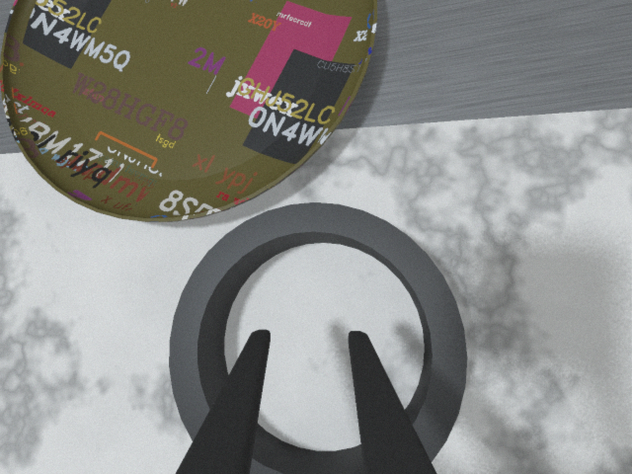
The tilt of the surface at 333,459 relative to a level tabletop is 90 degrees.
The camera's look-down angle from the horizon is 76 degrees.
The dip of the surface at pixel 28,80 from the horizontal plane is 32 degrees.
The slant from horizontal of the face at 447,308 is 0 degrees.
